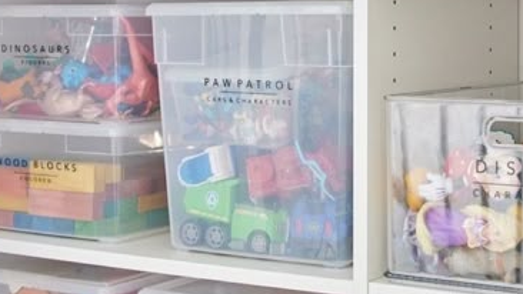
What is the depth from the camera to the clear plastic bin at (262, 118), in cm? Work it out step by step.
Opposite edges: (255, 2), (255, 260)
Physical size parallel to the image plane ≈ 32.7 cm
Size in the image = 260 − 2 = 258 px
Focal length ≈ 1160 px
Distance = focal length × physical size ÷ size in the image = 1160 × 32.7 ÷ 258 = 147.0 cm
